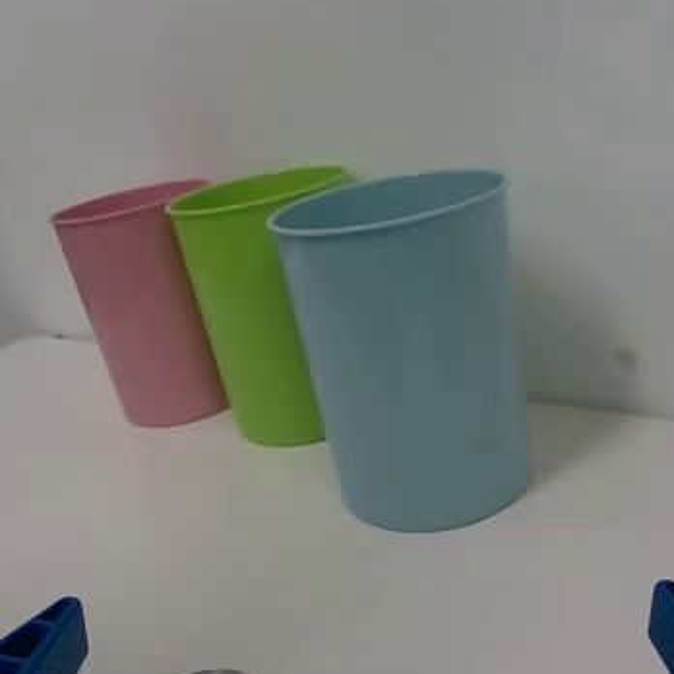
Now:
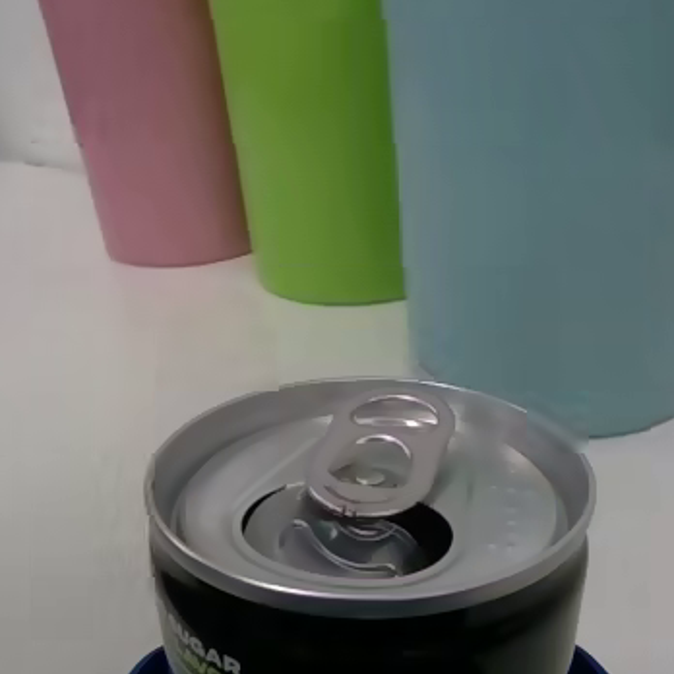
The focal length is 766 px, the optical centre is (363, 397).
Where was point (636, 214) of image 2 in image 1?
[442, 396]
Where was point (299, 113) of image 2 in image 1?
[249, 325]
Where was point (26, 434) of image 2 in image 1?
[85, 564]
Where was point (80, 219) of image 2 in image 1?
[101, 388]
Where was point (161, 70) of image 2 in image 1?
[154, 295]
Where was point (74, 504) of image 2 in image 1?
[123, 607]
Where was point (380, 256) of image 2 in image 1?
[317, 411]
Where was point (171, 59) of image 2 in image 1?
[160, 286]
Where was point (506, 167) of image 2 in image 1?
[362, 377]
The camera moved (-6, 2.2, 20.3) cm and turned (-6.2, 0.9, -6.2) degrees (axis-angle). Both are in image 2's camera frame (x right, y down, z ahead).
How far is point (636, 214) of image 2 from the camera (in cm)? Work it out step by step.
Same point in image 1: (442, 396)
Lens distortion: small
Without the rotation = (442, 396) rotated by (6.2, -0.9, 6.2) degrees = (434, 321)
Disparity in x = 434 - 636 = -202 px
Pixels from centre = 434 - 363 = 71 px
Depth = (focal length × move right - pixels from centre × move ahead) / disparity = (766 × (-6) - 71 × 20.3) / (-202) = (-4596 - 1441.3) / (-202) = -6037.3 / (-202) = 29.9 cm
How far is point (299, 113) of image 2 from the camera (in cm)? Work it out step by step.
Same point in image 1: (249, 325)
Lens distortion: small
Without the rotation = (249, 325) rotated by (6.2, -0.9, 6.2) degrees = (248, 227)
Disparity in y = 227 - 113 = 114 px
Pixels from centre = 227 - 397 = -170 px
Depth = (focal length × move down - pixels from centre × move ahead) / disparity = (766 × 2.2 - (-170) × 20.3) / 114 = (1685.2 - (-3451)) / 114 = 5136.2 / 114 = 45.1 cm
